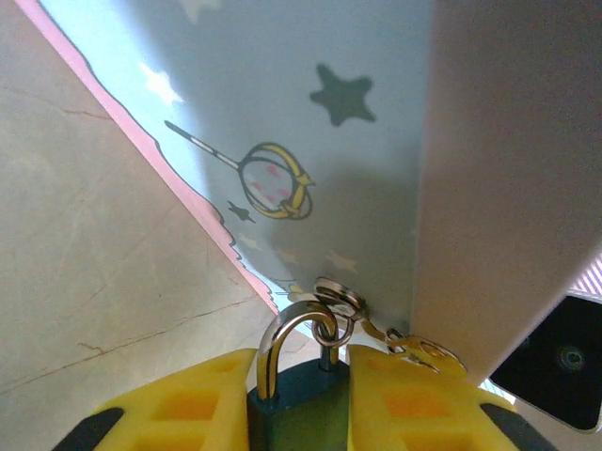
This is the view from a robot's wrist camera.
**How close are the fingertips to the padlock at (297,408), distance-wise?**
About 1.8 cm

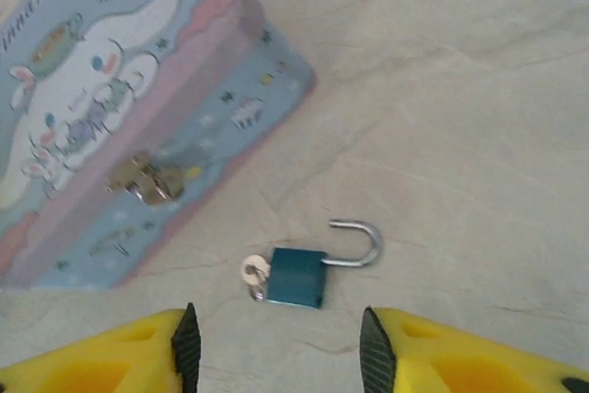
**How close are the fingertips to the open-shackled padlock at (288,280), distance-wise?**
About 11.0 cm

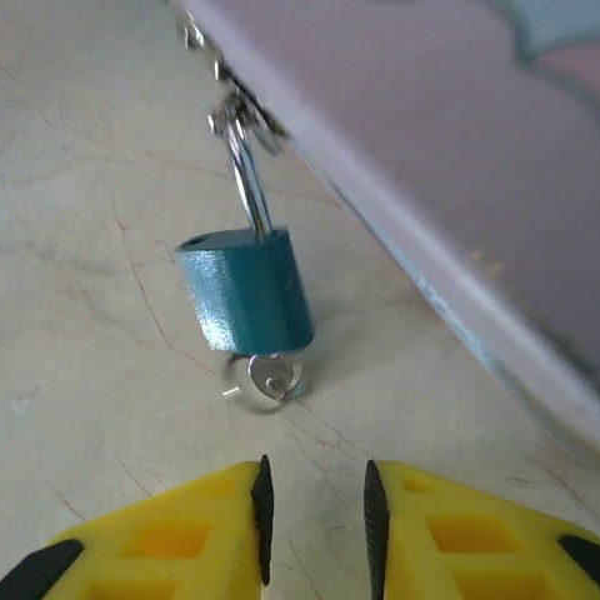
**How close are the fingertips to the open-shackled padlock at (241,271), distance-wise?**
About 4.3 cm

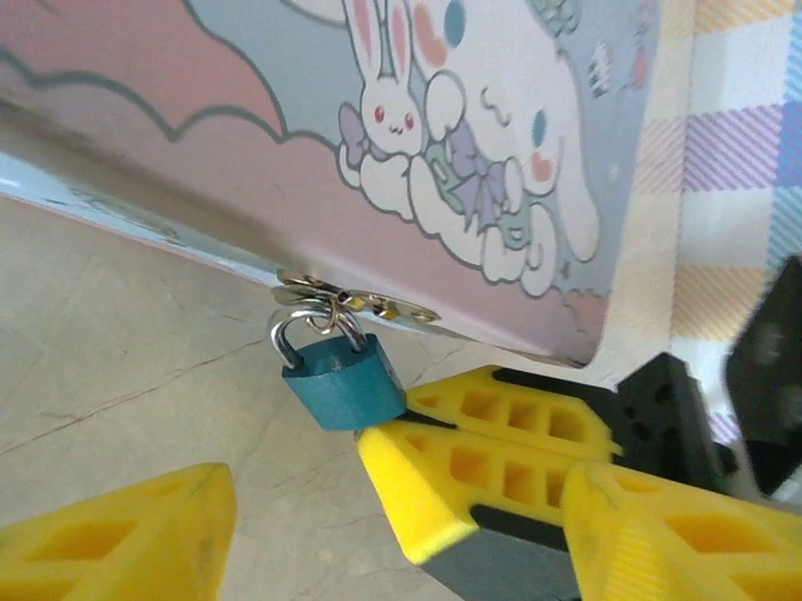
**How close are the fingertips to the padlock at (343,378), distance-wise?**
About 3.1 cm

